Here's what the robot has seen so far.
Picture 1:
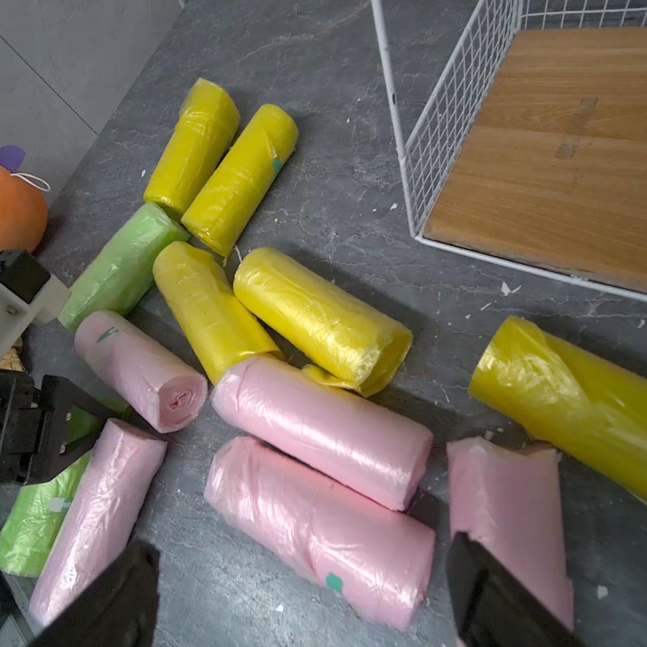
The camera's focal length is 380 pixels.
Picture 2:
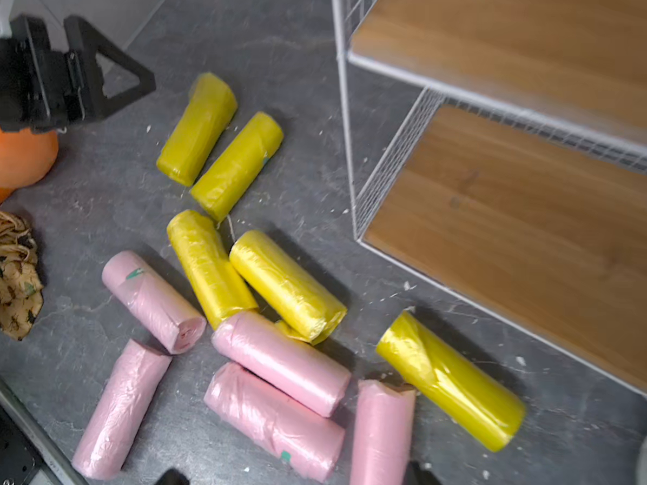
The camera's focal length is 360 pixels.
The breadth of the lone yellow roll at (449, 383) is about 5 centimetres.
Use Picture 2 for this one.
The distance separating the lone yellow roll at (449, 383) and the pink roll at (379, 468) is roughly 9 centimetres.
